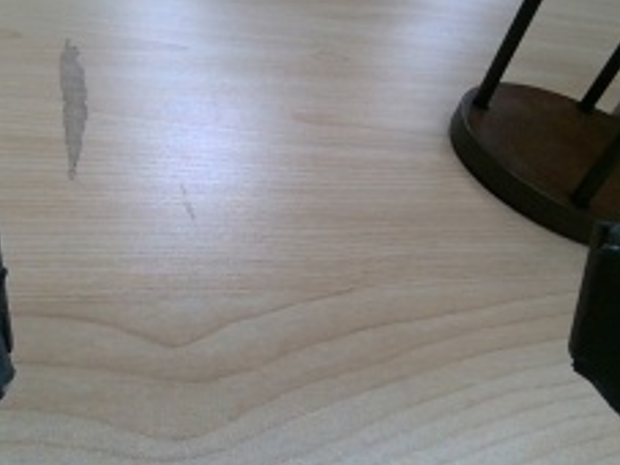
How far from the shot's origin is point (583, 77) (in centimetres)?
38.1

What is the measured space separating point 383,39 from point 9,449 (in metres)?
0.290

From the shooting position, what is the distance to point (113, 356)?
0.139m

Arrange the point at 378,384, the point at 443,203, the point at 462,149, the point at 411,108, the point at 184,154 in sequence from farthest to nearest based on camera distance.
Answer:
the point at 411,108
the point at 462,149
the point at 443,203
the point at 184,154
the point at 378,384

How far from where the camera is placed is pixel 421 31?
366mm

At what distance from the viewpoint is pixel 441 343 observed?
175 millimetres

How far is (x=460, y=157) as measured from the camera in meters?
0.258

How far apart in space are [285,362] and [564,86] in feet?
0.926

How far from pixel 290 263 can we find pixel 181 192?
43mm

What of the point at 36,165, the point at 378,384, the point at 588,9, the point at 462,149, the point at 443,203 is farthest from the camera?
the point at 588,9

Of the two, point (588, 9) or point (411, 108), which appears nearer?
point (411, 108)

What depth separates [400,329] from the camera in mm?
175

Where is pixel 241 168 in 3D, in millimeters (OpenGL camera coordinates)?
(-25, 23, -210)

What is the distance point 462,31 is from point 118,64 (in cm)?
23.4

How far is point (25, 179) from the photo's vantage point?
173 mm

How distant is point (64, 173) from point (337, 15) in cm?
22.1

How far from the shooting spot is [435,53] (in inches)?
13.56

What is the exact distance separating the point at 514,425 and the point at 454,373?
1.9 cm

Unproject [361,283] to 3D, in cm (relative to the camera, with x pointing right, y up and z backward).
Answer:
(1.5, -1.5, -18.4)

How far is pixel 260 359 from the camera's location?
0.152m

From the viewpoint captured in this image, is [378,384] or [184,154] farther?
[184,154]

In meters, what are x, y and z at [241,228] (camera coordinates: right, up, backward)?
(-0.022, 0.001, -0.187)

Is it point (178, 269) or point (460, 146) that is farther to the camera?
point (460, 146)
